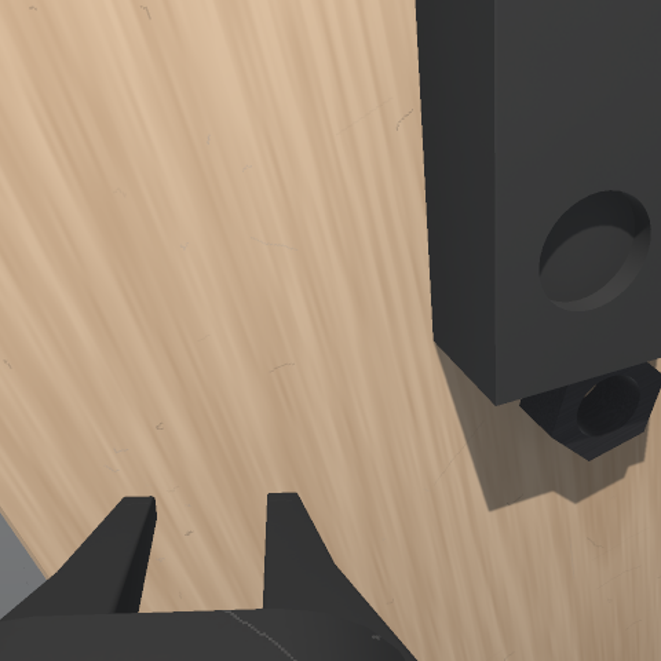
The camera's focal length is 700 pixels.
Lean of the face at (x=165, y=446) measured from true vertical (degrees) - 90°
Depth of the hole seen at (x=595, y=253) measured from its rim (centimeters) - 0.6 centimetres
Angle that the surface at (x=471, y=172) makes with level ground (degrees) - 90°
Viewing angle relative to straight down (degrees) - 32°
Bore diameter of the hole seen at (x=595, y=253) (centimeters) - 3.3 centimetres
